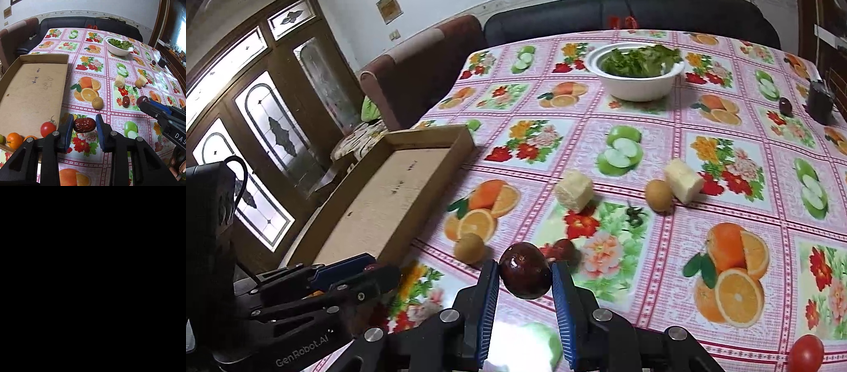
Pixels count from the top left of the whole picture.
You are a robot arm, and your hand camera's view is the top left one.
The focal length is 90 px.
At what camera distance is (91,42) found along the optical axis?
41.8 centimetres

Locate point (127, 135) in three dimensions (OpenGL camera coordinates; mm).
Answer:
(82, -96, -176)

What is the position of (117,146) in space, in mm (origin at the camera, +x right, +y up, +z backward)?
(21, -45, -63)

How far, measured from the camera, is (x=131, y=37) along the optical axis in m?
1.230

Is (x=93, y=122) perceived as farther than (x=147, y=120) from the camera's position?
No

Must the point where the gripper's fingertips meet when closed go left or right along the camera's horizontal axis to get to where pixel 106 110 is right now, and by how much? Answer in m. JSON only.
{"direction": "right", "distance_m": 0.046}

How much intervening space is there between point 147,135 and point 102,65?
276 millimetres

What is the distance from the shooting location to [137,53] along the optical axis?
459mm

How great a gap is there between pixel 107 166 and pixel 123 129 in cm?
9.1

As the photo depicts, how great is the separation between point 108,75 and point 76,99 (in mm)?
143

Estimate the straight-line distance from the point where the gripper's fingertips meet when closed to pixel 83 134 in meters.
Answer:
0.060

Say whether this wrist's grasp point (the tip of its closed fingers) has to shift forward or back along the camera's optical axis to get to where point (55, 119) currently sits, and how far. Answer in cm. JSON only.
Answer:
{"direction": "forward", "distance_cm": 3.7}

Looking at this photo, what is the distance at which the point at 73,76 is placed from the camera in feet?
0.851

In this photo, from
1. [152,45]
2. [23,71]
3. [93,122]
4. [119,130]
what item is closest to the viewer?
[93,122]

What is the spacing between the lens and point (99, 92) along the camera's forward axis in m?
0.239

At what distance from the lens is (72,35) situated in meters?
0.417

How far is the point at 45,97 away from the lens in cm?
19.4

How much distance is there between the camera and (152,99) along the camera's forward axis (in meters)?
0.258

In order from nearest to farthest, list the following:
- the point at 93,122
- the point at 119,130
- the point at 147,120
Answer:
the point at 93,122 → the point at 119,130 → the point at 147,120

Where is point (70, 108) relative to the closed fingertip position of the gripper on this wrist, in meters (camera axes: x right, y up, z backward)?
(-0.039, 0.002, -0.067)

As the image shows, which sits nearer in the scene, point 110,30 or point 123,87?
point 123,87

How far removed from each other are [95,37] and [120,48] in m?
0.171

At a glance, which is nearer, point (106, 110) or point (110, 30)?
point (106, 110)

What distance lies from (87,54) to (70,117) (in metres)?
0.310

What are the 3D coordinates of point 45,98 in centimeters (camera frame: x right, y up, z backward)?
(-11.5, -1.2, -19.2)

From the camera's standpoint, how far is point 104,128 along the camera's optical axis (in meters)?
0.091

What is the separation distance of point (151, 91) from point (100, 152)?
0.915ft
